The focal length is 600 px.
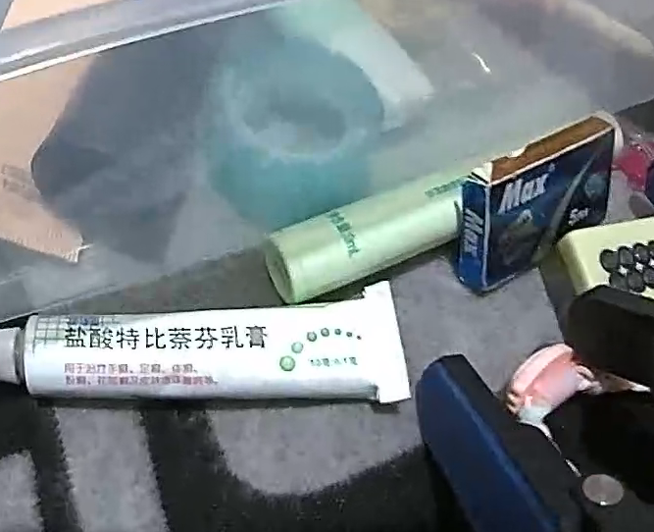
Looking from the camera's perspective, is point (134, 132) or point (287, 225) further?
point (287, 225)

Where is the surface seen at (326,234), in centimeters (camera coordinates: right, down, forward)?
(0.0, -0.6, 11.9)

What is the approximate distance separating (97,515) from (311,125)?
0.080 m

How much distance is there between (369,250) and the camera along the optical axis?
4.80 inches

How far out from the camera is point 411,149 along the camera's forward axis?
0.391 ft

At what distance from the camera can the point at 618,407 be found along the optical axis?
128 mm

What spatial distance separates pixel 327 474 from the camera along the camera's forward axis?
11.2 centimetres

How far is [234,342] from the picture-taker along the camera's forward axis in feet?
0.354

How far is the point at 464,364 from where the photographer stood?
11.2 centimetres

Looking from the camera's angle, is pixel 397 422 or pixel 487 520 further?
pixel 397 422

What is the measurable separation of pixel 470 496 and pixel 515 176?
0.212 ft

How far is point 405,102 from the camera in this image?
0.102 meters

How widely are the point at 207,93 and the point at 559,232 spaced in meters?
0.099

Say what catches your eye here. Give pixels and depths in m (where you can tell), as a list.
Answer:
- clear plastic bin (90, 54)
- mahjong tile (629, 262): 0.129 m
- blue Max box (531, 216): 0.132 m
- white ointment tube (218, 353): 0.106 m
- pale green tube (365, 240): 0.122 m

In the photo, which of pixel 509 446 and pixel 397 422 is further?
pixel 397 422

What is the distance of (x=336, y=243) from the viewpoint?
12.0cm

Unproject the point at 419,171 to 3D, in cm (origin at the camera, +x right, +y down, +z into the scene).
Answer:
(2.0, -2.0, 12.8)
